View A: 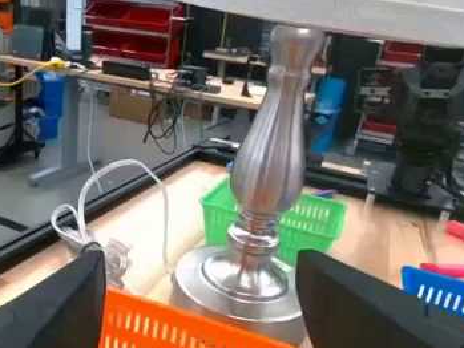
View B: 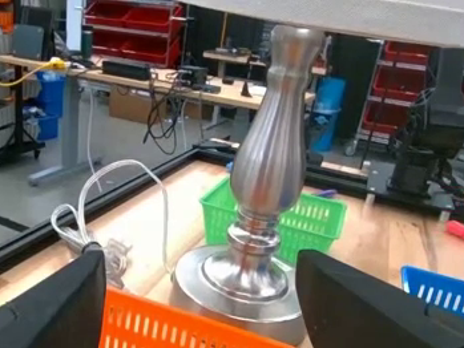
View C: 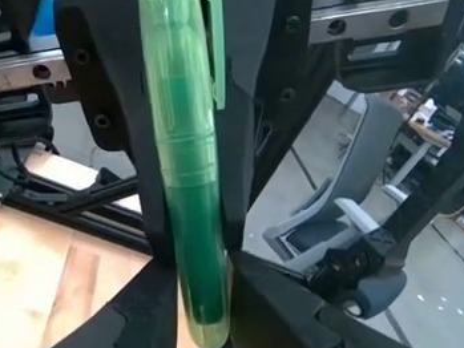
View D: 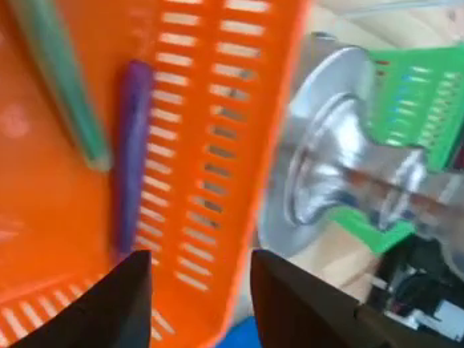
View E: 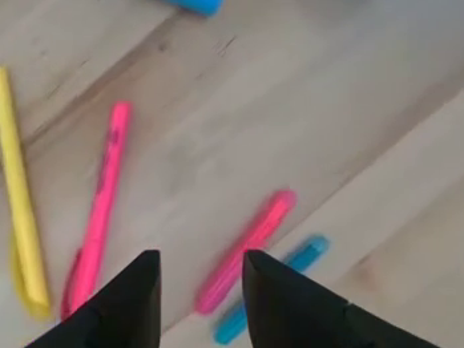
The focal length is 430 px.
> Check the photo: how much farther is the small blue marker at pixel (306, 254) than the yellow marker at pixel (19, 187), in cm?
approx. 5.5 centimeters
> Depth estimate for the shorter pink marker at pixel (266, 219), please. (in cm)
approx. 25.2 centimeters
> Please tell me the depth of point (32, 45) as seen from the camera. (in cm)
approx. 20.9 centimeters
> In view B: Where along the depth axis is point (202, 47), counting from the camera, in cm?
approx. 493.9 centimeters
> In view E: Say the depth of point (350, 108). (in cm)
approx. 26.2 centimeters
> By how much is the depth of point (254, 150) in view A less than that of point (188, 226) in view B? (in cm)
20.0 centimeters
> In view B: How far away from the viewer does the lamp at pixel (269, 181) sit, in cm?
approx. 33.9 centimeters
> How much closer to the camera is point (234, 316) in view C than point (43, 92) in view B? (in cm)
280.2 centimeters
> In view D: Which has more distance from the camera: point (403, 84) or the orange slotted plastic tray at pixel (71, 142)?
point (403, 84)
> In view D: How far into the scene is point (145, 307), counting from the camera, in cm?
approx. 8.6 centimeters
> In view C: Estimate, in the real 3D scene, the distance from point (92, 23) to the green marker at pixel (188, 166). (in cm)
approx. 6.0 centimeters
